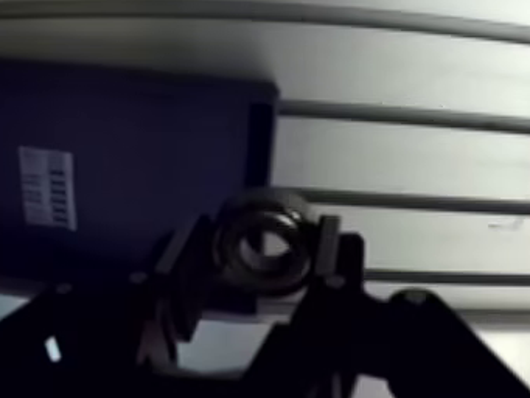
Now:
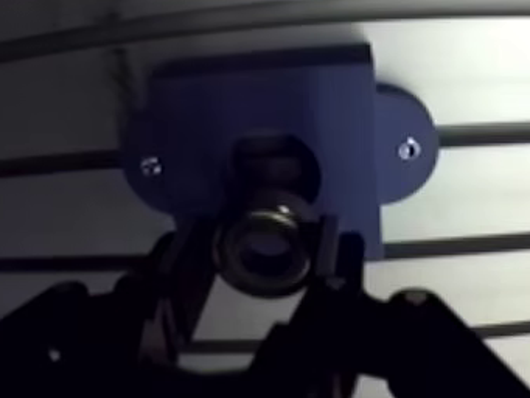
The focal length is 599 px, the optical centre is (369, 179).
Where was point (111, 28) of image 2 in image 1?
out of view
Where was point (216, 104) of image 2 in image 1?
out of view
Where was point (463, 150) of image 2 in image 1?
out of view
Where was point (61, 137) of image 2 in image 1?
out of view
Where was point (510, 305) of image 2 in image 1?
out of view
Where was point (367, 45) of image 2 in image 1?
out of view
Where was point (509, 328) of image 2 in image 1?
out of view
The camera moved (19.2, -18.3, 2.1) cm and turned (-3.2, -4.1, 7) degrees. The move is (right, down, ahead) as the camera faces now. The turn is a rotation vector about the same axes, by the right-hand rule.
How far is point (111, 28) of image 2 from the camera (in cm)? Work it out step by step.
In image 1: out of view, so can't triangulate
Estimated depth ≈ 20.2 cm
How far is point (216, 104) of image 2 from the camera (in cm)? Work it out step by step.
In image 1: out of view, so can't triangulate
Estimated depth ≈ 18.8 cm
